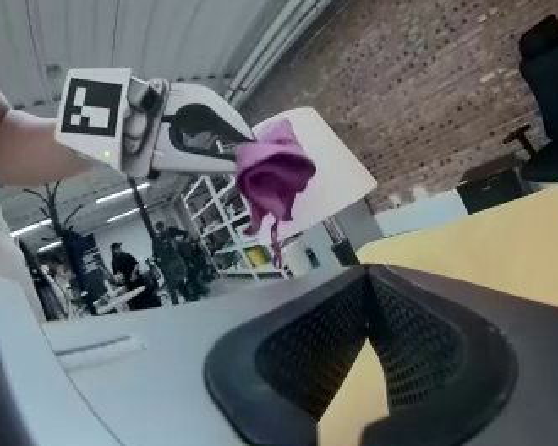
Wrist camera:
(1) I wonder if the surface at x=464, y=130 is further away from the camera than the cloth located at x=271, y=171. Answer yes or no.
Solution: Yes
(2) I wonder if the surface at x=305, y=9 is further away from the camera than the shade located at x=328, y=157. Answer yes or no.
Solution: Yes
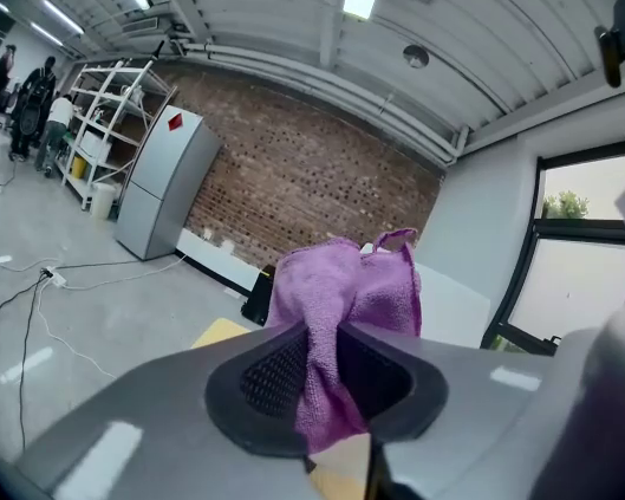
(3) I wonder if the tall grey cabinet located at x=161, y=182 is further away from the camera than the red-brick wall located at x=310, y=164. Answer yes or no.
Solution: No
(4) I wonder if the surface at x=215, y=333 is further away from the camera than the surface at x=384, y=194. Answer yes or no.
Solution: No
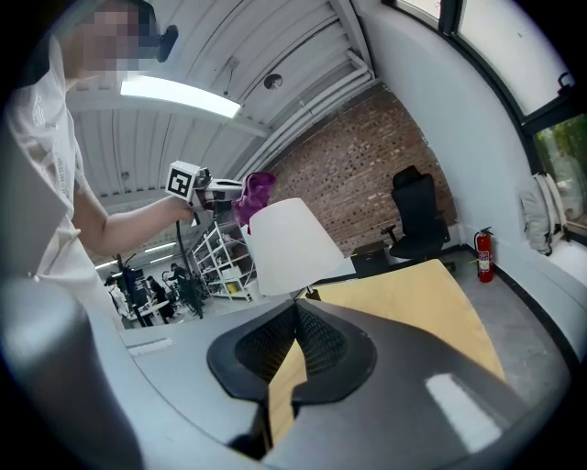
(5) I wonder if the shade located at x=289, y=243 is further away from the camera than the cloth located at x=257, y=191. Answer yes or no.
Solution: No
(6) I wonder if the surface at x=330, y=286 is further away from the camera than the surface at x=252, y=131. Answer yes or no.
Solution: No
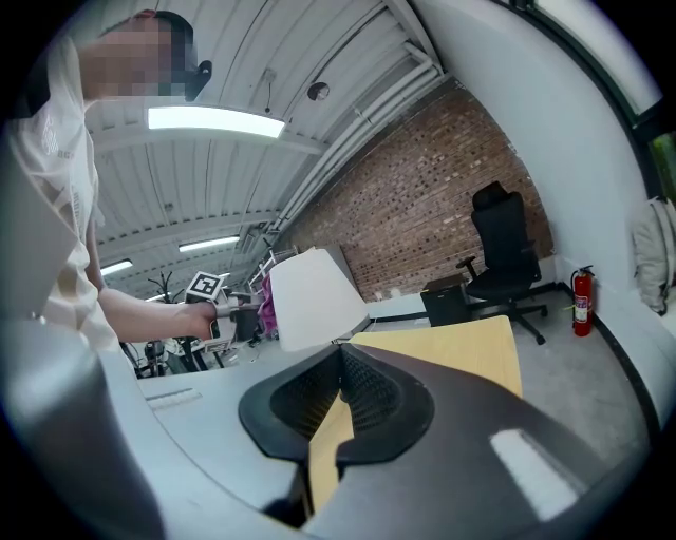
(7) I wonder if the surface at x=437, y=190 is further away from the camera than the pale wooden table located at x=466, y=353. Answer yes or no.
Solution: Yes
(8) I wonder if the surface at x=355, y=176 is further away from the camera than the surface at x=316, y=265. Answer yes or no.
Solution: Yes
